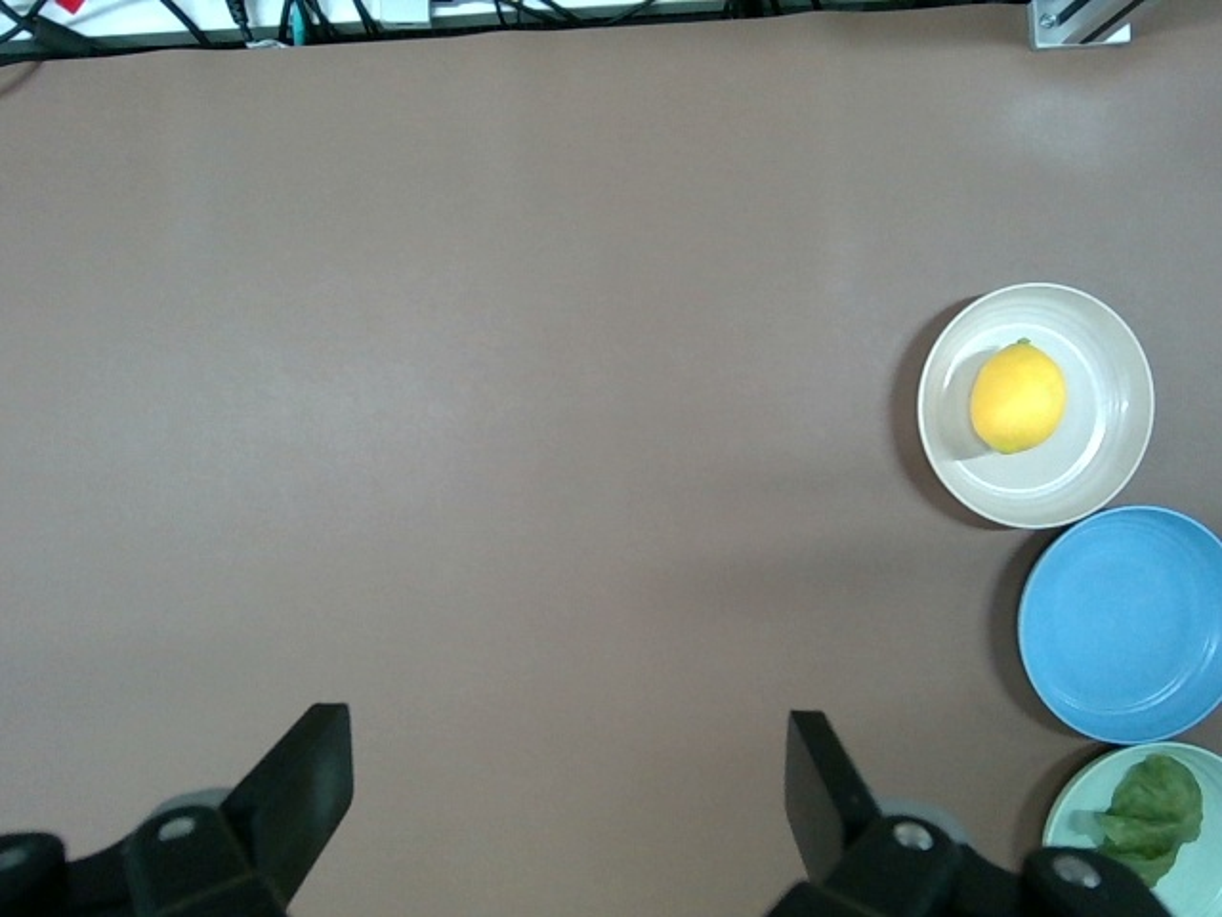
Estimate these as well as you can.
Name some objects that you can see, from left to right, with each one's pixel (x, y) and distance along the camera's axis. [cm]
1. yellow lemon: [1018, 398]; 54.8 cm
2. white plate: [1102, 438]; 60.9 cm
3. blue plate: [1119, 623]; 62.0 cm
4. green leafy vegetable: [1156, 809]; 60.8 cm

